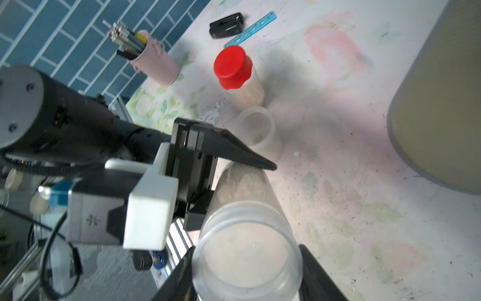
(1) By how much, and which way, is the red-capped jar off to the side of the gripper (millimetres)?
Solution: 17 mm left.
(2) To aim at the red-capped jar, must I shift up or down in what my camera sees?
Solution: Up.
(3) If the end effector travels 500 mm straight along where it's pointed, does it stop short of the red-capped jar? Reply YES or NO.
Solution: NO.
